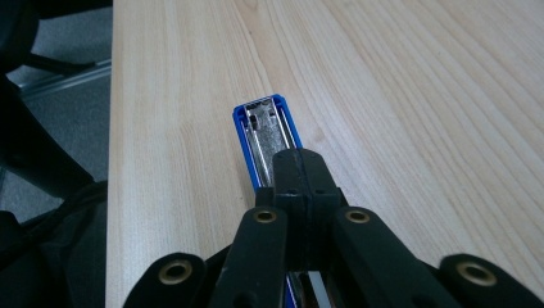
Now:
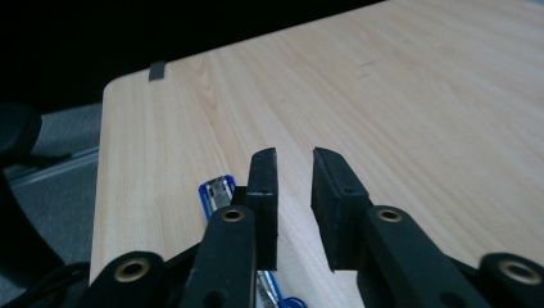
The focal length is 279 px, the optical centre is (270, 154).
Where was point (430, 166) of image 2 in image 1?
out of view
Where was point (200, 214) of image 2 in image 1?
[236, 153]
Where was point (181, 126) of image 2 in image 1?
[211, 33]
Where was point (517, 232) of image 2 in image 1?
out of view
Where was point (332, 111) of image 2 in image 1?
[420, 22]
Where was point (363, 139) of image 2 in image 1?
[464, 66]
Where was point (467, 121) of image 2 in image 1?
out of view
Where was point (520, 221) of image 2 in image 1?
out of view
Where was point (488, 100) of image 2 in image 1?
out of view
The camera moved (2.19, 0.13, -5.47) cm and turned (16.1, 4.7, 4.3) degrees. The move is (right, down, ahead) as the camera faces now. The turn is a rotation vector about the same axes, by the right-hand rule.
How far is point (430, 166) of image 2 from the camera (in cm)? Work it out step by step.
Match in image 1: out of view, so can't triangulate
Estimated depth: about 22.0 cm
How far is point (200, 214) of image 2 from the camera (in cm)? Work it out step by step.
Match in image 1: (236, 153)
Lens distortion: small
With the camera's turn undone = (236, 153) rotated by (-16.1, -4.7, -4.3) degrees = (214, 238)
Disparity in y = 238 - 214 = 24 px
Pixels from centre = 238 - 154 = 84 px
Depth = (focal length * move down - pixels from centre * move ahead) / disparity = (279 * 0.13 - 84 * (-5.47)) / 24 = (36.27 - (-459.48)) / 24 = 495.75 / 24 = 20.7 cm
